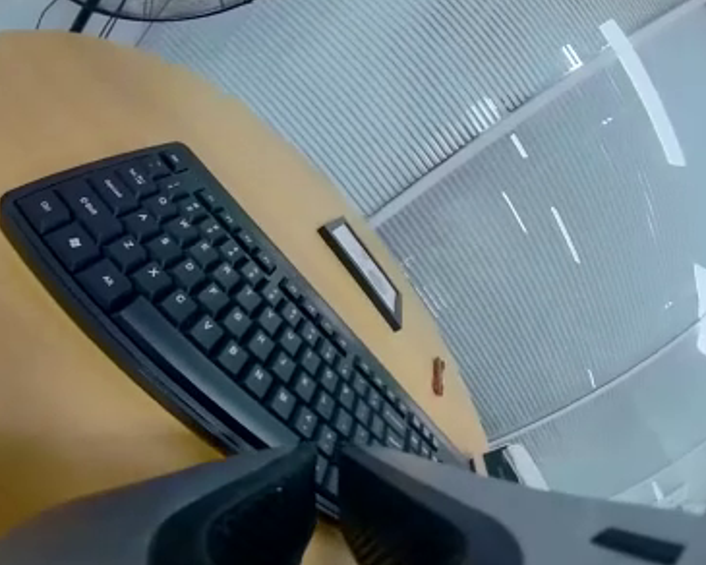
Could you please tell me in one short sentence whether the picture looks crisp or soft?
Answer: The picture looks somewhat soft, with fine details a little blurred.
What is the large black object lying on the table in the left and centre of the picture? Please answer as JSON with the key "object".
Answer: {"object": "keyboard"}
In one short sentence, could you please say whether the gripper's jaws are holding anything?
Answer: The gripper's jaws do not appear to be holding anything.
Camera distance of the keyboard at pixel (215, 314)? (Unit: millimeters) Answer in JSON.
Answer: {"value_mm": 139}
